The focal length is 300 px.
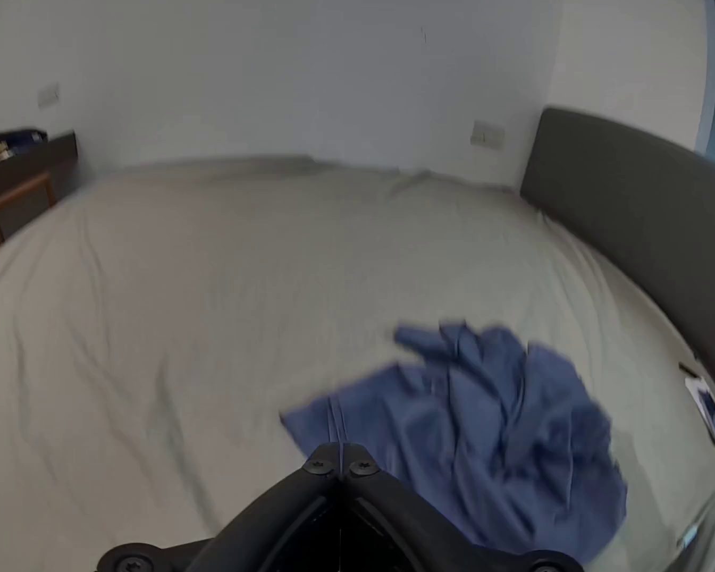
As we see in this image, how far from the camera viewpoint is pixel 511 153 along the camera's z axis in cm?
130.2

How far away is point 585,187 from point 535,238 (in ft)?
1.387

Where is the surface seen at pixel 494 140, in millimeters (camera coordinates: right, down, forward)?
(656, -708, 1261)

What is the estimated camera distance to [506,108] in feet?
3.839

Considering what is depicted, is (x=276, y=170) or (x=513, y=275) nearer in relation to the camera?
(x=513, y=275)

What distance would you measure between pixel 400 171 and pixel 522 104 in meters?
0.712

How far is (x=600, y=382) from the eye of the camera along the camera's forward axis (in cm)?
37.2

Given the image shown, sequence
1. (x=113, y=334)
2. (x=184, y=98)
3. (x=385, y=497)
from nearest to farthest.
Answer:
(x=385, y=497), (x=113, y=334), (x=184, y=98)

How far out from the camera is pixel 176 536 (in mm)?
158

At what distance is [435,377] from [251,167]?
104.6 centimetres

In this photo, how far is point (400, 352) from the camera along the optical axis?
38.1cm

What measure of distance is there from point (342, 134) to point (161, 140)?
0.818m

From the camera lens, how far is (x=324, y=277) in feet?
1.632

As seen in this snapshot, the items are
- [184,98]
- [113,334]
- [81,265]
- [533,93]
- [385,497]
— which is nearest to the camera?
[385,497]

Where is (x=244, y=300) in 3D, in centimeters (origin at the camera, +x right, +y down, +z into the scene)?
(-16.6, 2.0, 42.3)

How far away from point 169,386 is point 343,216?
22.06 inches

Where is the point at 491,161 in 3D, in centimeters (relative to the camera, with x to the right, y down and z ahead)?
(65.8, -61.7, 132.5)

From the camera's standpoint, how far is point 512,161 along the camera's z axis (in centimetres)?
132.2

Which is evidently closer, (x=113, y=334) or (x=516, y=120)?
(x=113, y=334)

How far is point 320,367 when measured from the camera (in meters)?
0.342

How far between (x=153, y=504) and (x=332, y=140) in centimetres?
132.8

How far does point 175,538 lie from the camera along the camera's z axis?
15.6cm

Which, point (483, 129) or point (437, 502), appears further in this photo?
point (483, 129)
